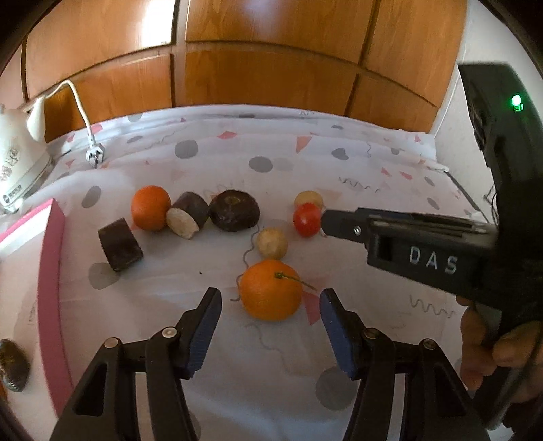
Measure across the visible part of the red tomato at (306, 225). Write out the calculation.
Actual span ≈ 3.1 cm
Opposite edges: (306, 203), (306, 237)
Span in the image = 237 - 203 = 34 px
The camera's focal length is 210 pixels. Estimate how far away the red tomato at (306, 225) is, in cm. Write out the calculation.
Depth = focal length × actual span / span in the image = 210 × 3.1 / 34 = 19.1 cm
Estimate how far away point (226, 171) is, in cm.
23.4
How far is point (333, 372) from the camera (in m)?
0.110
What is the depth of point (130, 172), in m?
0.200
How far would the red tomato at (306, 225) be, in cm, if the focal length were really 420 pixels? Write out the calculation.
Depth = focal length × actual span / span in the image = 420 × 3.1 / 34 = 38.3 cm
